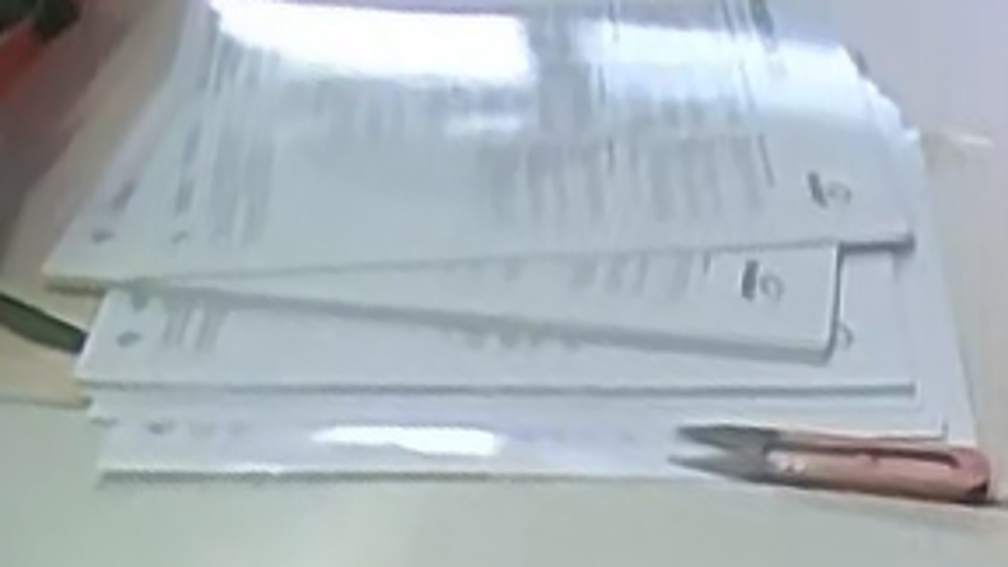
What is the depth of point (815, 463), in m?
0.637
